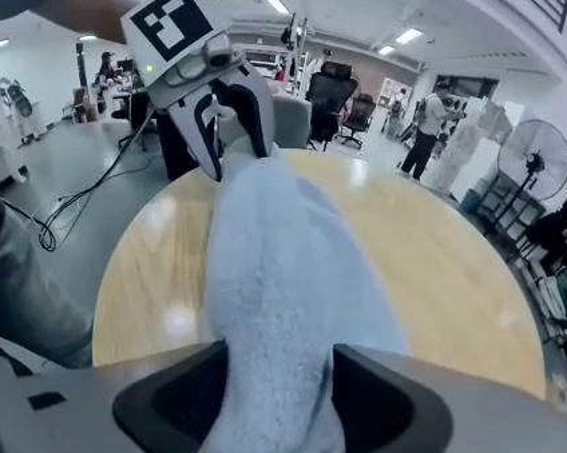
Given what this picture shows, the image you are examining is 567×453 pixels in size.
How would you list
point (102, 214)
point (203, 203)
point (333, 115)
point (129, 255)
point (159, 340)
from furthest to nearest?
point (333, 115), point (102, 214), point (203, 203), point (129, 255), point (159, 340)

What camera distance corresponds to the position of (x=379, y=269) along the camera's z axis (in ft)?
0.661

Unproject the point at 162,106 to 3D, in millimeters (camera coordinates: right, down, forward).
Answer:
(-120, -123, 171)

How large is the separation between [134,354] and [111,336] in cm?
2.5

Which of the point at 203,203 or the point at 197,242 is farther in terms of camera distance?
the point at 203,203

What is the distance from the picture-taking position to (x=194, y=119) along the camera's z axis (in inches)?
7.40

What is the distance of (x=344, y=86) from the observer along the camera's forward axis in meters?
1.770

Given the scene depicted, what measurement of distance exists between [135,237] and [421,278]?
0.316 m

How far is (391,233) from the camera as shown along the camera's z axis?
256 mm

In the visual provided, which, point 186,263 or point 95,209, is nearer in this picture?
point 186,263

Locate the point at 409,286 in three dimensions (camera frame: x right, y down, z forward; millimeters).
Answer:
(136, 62, 190)

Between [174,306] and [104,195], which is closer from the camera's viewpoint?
[174,306]

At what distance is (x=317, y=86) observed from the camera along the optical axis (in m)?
1.910

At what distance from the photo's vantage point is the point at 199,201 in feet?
0.777

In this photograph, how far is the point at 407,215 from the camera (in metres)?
0.301

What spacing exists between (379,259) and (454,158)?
12.797 feet

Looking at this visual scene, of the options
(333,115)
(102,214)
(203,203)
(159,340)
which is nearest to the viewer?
(159,340)

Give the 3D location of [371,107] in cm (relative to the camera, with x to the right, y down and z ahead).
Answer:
(189.4, -263.4, 394.4)

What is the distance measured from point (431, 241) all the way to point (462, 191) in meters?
3.234

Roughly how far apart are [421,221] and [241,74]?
0.333 meters

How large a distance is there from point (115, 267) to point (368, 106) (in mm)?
5039

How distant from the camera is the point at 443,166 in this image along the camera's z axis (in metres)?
2.999

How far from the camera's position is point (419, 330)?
0.497 feet
